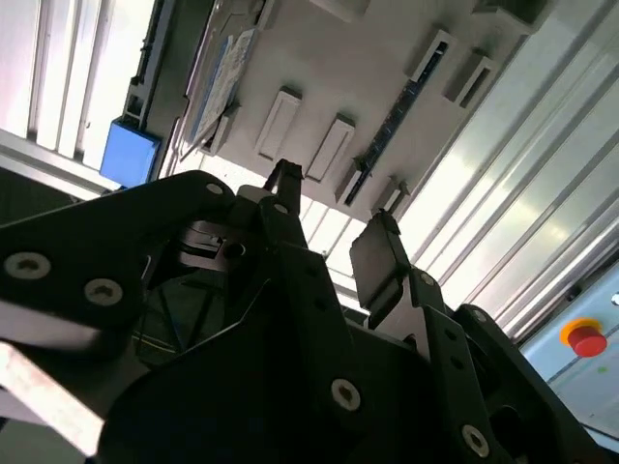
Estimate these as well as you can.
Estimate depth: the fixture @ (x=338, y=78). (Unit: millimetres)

Approximately 287mm.

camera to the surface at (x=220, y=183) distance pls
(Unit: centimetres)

Roughly 11.0cm from the viewpoint.

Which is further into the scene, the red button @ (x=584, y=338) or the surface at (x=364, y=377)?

The red button @ (x=584, y=338) is deeper.

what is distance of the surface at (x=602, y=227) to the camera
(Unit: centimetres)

The surface at (x=602, y=227) sits about 35.0cm away.

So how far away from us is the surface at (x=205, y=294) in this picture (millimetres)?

Approximately 1394mm.

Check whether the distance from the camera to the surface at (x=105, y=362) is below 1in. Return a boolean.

False

